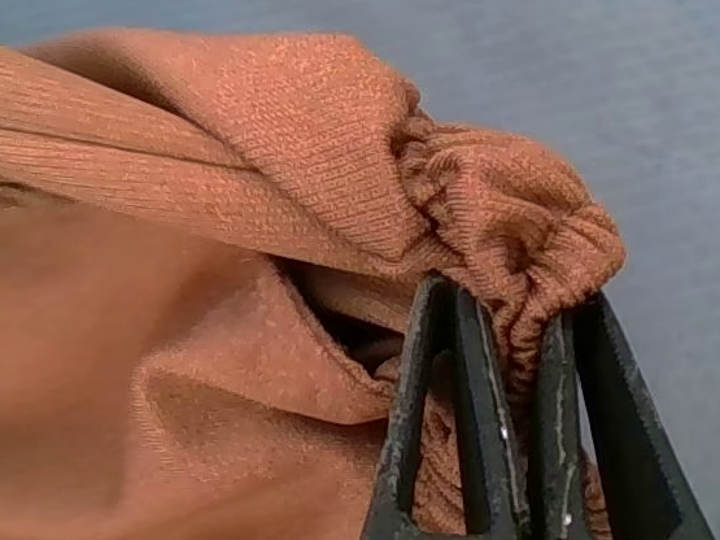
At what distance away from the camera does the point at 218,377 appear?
7.50 inches

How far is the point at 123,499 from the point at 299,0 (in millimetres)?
199

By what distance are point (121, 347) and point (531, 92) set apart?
0.516 ft

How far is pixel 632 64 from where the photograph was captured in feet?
0.895

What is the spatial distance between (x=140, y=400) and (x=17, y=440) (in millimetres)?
35

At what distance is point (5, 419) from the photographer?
0.686 ft

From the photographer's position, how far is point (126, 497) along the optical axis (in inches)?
7.81

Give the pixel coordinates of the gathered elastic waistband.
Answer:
(507, 217)

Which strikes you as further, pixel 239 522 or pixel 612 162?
pixel 612 162

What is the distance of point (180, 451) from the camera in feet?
0.632

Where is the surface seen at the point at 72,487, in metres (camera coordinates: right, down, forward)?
(-0.069, 0.053, 0.204)

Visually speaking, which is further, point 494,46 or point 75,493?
point 494,46

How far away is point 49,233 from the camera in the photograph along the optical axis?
205 mm

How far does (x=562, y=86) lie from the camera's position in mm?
275

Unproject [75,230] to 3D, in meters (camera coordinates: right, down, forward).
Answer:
(-0.067, -0.009, 0.202)

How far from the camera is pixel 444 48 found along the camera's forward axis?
29.4 centimetres

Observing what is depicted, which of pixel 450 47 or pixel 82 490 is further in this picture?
pixel 450 47

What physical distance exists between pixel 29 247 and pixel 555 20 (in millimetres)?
187
